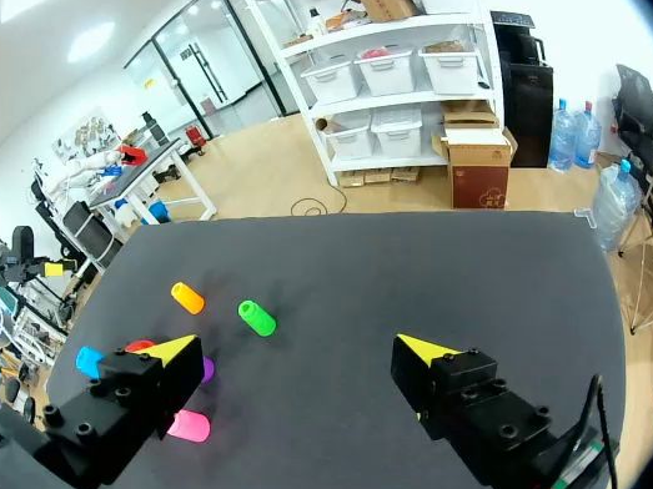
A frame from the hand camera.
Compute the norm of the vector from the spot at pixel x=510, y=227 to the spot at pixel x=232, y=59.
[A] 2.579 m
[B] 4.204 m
[B] 4.204 m
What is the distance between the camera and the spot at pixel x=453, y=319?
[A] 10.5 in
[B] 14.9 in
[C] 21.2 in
[A] 10.5 in
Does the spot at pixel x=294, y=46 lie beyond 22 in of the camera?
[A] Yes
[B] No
[A] Yes
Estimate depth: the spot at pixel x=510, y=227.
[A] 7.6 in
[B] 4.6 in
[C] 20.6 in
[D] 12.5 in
[D] 12.5 in
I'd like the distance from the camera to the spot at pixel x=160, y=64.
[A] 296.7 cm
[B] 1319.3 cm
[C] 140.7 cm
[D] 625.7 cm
[A] 296.7 cm
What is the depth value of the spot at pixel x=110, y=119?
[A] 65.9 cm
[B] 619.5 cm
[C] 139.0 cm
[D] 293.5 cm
[D] 293.5 cm
